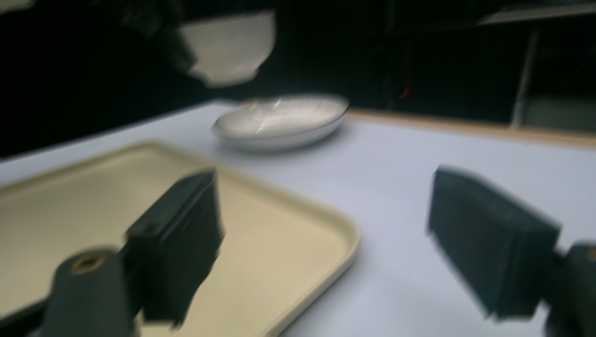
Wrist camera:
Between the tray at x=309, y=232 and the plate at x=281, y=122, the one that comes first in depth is the tray.
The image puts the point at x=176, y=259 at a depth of 7 cm.
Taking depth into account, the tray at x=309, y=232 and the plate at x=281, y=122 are 28 cm apart.
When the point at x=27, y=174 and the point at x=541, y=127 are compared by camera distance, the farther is the point at x=541, y=127.
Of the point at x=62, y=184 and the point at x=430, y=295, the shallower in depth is the point at x=430, y=295.
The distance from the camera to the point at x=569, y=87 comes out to 148 cm.
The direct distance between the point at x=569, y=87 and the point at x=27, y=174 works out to 205 cm.
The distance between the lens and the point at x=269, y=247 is 21 cm.
